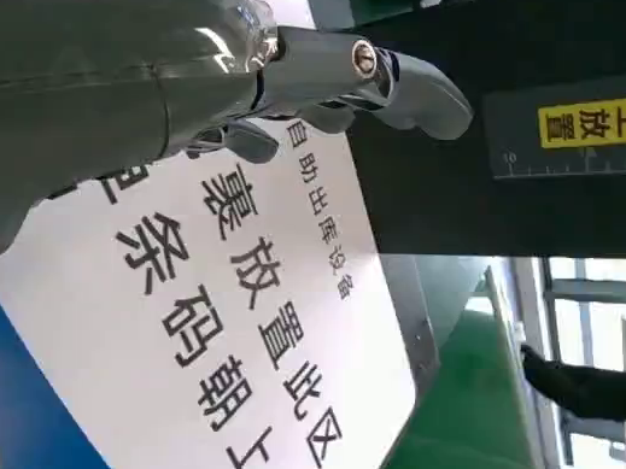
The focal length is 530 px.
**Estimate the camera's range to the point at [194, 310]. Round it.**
23 cm

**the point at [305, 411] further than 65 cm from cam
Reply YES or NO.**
NO

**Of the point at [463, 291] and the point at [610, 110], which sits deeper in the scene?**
the point at [463, 291]

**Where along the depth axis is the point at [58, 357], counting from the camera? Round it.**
18 cm

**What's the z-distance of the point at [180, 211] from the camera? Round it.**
22 cm

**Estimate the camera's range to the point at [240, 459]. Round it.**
25 cm

